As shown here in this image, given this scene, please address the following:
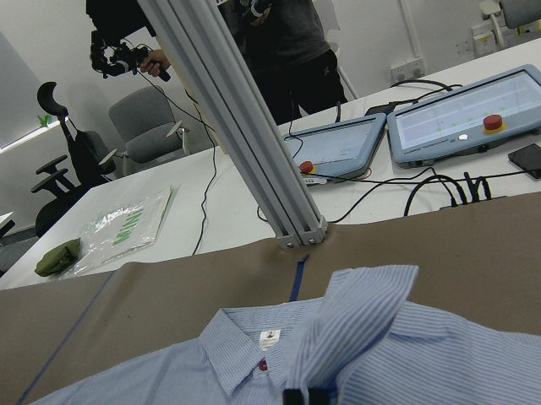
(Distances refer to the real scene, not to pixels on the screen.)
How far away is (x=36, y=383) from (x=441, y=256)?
0.575 m

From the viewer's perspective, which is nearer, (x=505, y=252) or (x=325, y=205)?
(x=505, y=252)

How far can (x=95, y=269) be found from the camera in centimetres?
101.0

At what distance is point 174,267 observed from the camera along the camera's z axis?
647 mm

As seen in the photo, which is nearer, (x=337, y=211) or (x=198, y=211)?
(x=337, y=211)

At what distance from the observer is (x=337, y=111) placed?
1.076 metres

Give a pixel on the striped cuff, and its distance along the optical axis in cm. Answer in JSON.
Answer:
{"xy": [355, 330], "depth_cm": 18.5}

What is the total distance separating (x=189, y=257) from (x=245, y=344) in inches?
9.50

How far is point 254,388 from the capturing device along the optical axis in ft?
1.285

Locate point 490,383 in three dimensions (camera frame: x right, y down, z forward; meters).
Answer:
(0.165, 0.137, 0.293)

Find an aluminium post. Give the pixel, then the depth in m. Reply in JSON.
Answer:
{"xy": [237, 127], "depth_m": 0.437}

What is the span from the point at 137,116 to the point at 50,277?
1.651 meters

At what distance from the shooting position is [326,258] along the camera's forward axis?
0.495 meters

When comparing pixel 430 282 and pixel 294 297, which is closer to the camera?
pixel 430 282

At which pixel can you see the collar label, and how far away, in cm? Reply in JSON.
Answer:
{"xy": [268, 338], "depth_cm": 43.6}

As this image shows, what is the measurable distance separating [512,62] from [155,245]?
0.942 metres

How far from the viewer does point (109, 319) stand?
60.9 centimetres

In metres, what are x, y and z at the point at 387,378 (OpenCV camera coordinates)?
(0.089, 0.137, 0.301)

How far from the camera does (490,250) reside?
0.398m

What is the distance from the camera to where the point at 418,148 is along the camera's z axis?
737 millimetres
